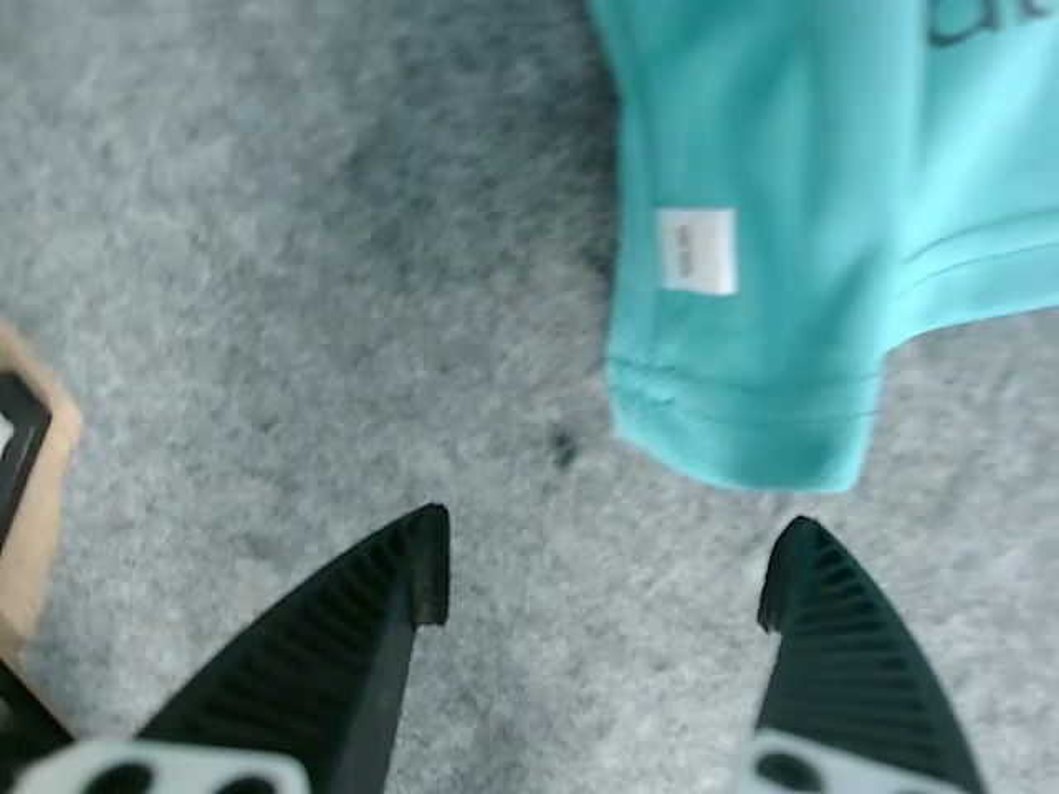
Query: the small white label broader than 0.04 meters
Write 1 for yes and 0 for no.
Result: 0
Query: Checking: how far is the small white label from my camera right now (metres)? Round it.
Result: 0.15 meters
